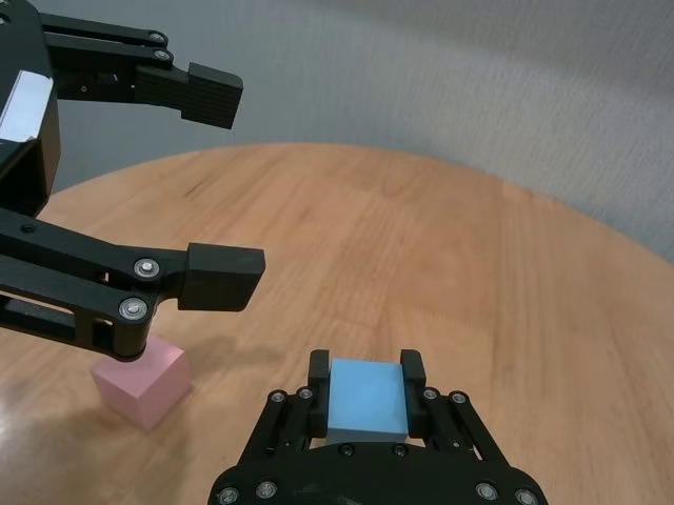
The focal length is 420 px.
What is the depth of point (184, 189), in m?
0.367
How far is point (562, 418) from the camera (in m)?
0.234
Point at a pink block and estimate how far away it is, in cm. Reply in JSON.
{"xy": [141, 388], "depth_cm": 18.5}
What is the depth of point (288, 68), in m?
0.549
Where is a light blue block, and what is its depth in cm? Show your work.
Location: (365, 409)
Edges: (330, 401), (404, 401)
Size in the image = 404 - 330 = 74 px
Actual size: about 2.6 cm
Distance from the camera = focal length * actual size / size in the image = 420 * 2.6 / 74 = 14.8 cm
